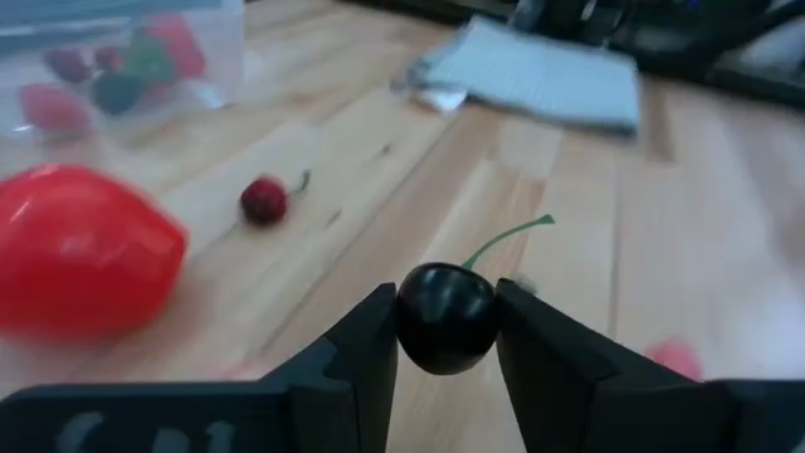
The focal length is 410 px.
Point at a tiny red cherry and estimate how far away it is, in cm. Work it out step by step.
Position in the image: (263, 200)
Edge pixels: (244, 215), (284, 189)
Size in the image = sqrt((284 - 244)^2 + (215 - 189)^2) = 48 px
Real size: about 2.3 cm
Distance = focal length * real size / size in the image = 410 * 2.3 / 48 = 19.6 cm
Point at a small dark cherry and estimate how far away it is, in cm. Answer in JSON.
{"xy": [443, 339], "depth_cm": 9.1}
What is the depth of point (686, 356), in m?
0.143
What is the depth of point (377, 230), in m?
0.207
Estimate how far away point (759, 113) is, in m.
0.415
